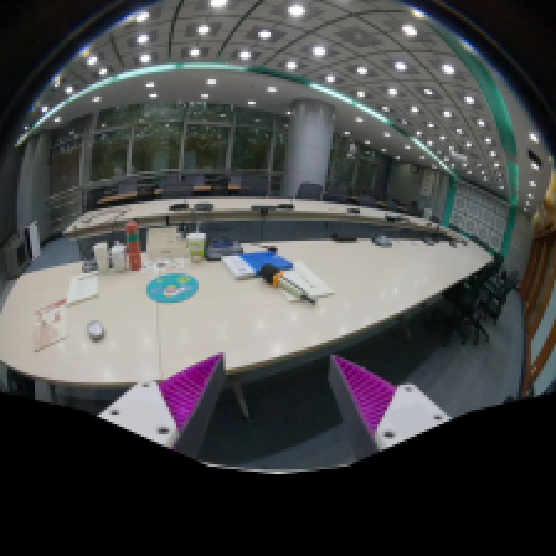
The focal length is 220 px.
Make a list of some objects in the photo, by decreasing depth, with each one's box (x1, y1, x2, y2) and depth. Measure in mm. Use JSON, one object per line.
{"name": "black office chair", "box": [323, 186, 350, 204], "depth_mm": 4506}
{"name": "black office chair", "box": [295, 181, 323, 201], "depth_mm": 4029}
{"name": "black office chair", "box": [357, 194, 377, 208], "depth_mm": 4002}
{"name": "black office chair", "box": [238, 174, 268, 196], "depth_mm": 3673}
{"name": "black office chair", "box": [117, 179, 137, 194], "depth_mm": 3429}
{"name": "black office chair", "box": [159, 176, 194, 199], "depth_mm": 2730}
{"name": "blue folder", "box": [241, 251, 293, 273], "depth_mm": 1063}
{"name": "white notepad", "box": [280, 261, 333, 300], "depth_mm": 1006}
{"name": "round teal mouse pad", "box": [146, 273, 199, 303], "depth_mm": 792}
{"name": "red bottle", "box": [124, 221, 141, 271], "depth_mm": 791}
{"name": "white bottle", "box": [109, 241, 127, 273], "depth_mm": 783}
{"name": "white bottle", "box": [94, 243, 109, 273], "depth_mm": 732}

